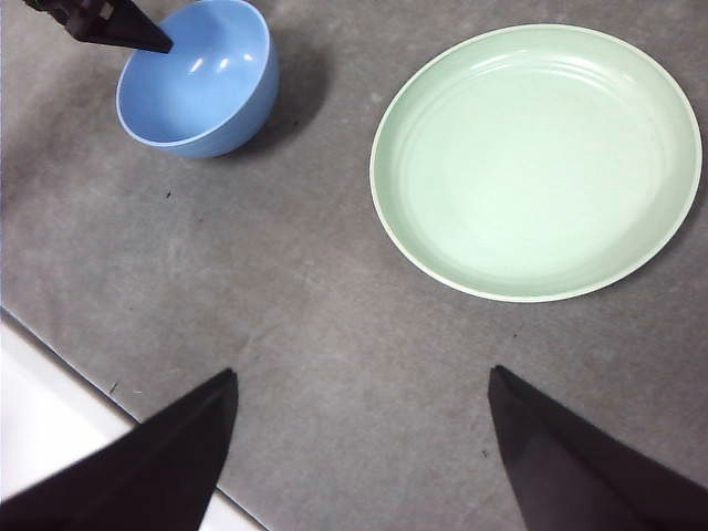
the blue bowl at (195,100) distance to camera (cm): 42
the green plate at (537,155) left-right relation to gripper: right
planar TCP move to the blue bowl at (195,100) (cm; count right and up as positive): [-14, 5]
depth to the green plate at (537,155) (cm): 34
